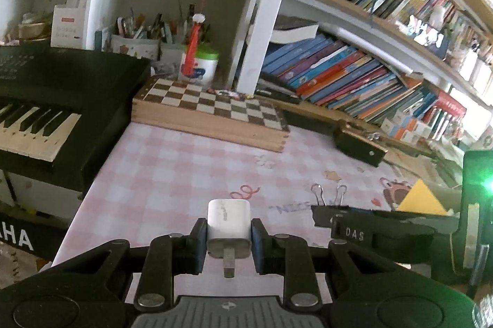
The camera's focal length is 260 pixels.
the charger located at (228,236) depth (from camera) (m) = 0.127
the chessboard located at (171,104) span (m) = 0.289
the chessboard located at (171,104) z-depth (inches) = 17.5
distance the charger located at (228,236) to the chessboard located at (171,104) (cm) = 36.0
